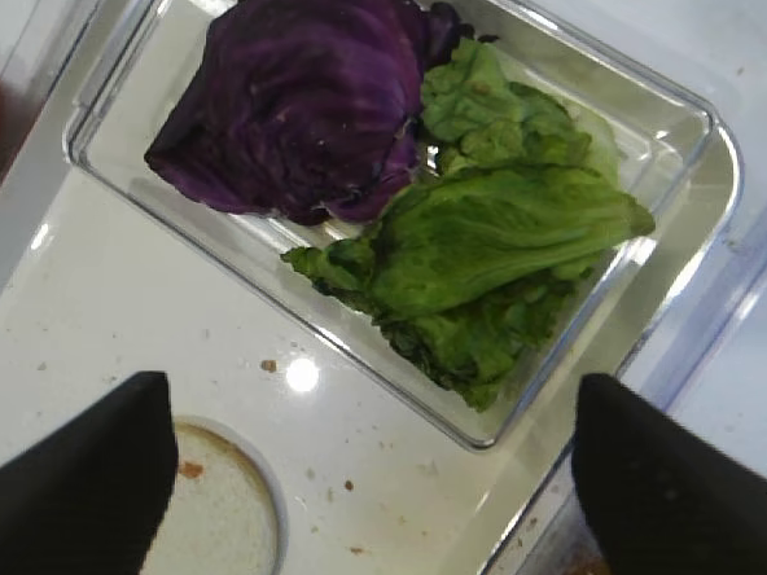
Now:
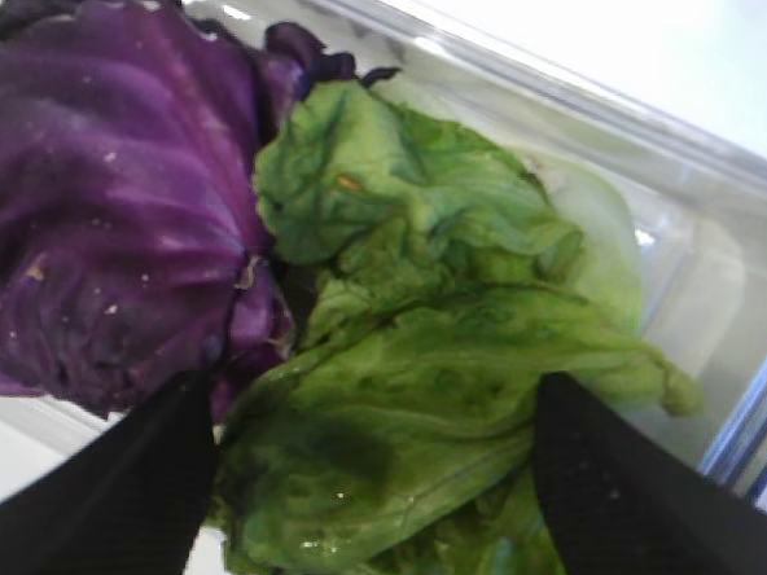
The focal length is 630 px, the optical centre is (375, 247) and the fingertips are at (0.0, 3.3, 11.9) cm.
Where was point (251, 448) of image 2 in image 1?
[395, 230]
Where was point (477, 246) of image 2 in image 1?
[544, 135]
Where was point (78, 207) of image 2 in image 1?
[318, 80]
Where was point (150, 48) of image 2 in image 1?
[375, 3]
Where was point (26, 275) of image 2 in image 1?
[276, 117]
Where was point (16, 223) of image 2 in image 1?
[282, 85]
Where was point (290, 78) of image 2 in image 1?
[446, 28]
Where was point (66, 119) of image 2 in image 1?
[327, 30]
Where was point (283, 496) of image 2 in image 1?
[406, 262]
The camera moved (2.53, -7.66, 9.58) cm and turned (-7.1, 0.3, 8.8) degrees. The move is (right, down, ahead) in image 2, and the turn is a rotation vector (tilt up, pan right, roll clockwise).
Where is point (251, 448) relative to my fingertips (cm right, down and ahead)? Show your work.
Same point in image 1: (395, 230)
Lens distortion: small
Corrected for the turn = (395, 230) rotated by (7.1, -0.3, -8.8) degrees = (383, 149)
Parallax in y = 149 - 448 = -299 px
Pixels from centre = 149 - 247 = -98 px
Depth = (focal length * move down - pixels from centre * move ahead) / parallax = (630 * (-7.66) - (-98) * 9.58) / (-299) = (-4825.8 - (-938.84)) / (-299) = -3886.96 / (-299) = 13.0 cm
Right of the camera = (x - centre x) * depth / focal length = (251 - 375) * 13.0 / 630 = -2.6 cm
Down from the camera = (y - centre y) * depth / focal length = (448 - 247) * 13.0 / 630 = 4.1 cm
Offset = (right, down, depth) - fingertips = (-2.6, 4.1, 13.0) - (0.0, 3.3, 11.9) = (-2.6, 0.8, 1.1) cm
Between the fingers? maybe
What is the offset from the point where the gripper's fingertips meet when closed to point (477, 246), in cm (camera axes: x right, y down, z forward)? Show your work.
Same point in image 1: (544, 135)
Lens distortion: small
Corrected for the turn = (544, 135) rotated by (7.1, -0.3, -8.8) degrees = (520, 27)
Parallax in y = 27 - 246 = -219 px
Pixels from centre = 27 - 247 = -220 px
Depth = (focal length * move down - pixels from centre * move ahead) / parallax = (630 * (-7.66) - (-220) * 9.58) / (-219) = (-4825.8 - (-2107.6)) / (-219) = -2718.2 / (-219) = 12.4 cm
Right of the camera = (x - centre x) * depth / focal length = (477 - 375) * 12.4 / 630 = 2.0 cm
Down from the camera = (y - centre y) * depth / focal length = (246 - 247) * 12.4 / 630 = 0.0 cm
Offset = (right, down, depth) - fingertips = (2.0, 0.0, 12.4) - (0.0, 3.3, 11.9) = (2.0, -3.3, 0.5) cm
Between the fingers? no
